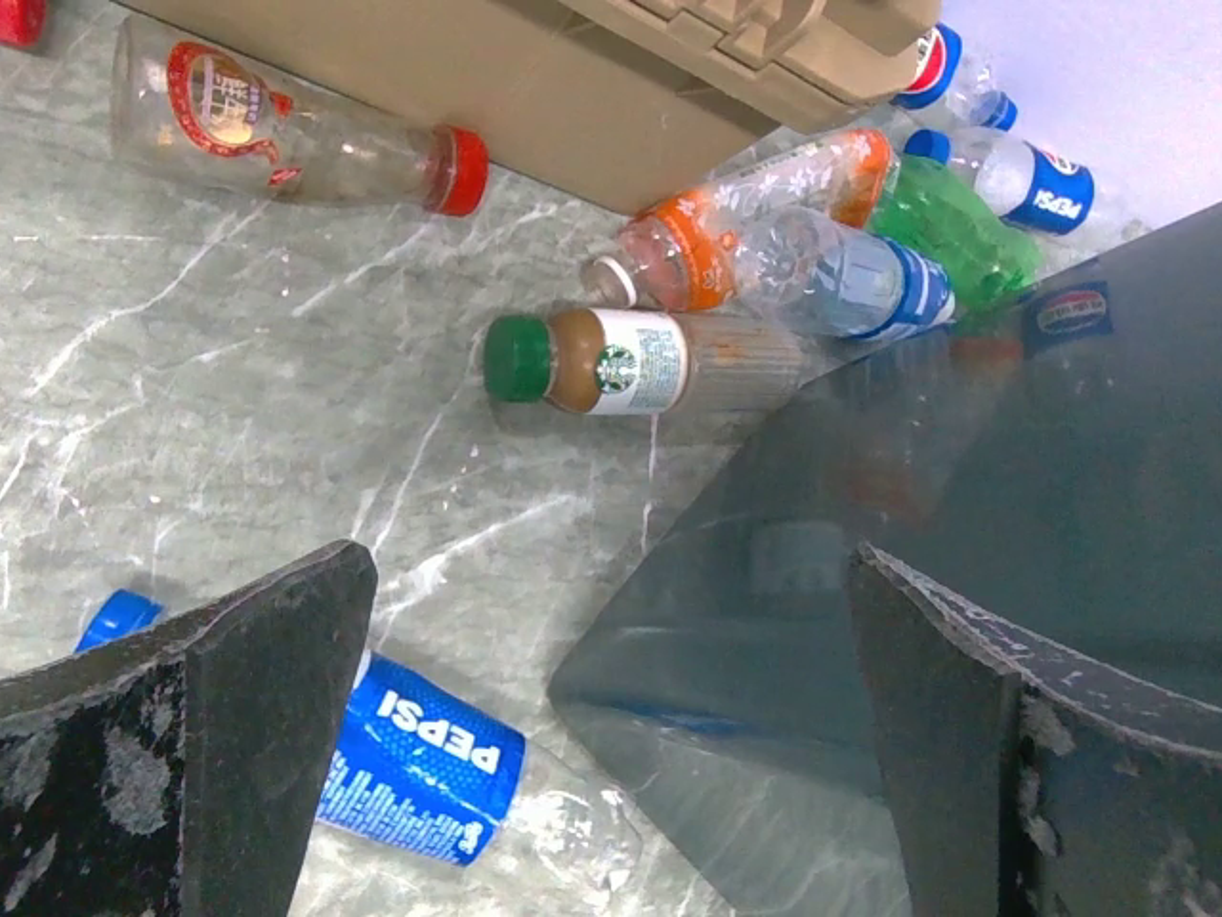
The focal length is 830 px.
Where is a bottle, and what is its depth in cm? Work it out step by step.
Pixel: (222, 125)
Opposite edges: (115, 83), (474, 209)
Apparent span = sqrt((474 - 115)**2 + (209 - 83)**2) = 380 px
Real span ~ 15.1 cm
Depth = focal length * real span / apparent span = 830 * 15.1 / 380 = 33.0 cm
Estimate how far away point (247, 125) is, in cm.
31.1
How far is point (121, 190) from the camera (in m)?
0.337
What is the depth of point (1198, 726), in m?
0.071
